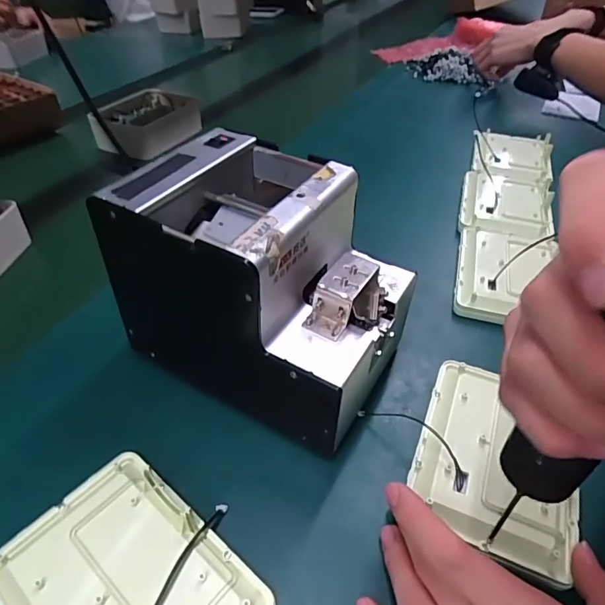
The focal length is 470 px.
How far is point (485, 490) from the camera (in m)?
0.302
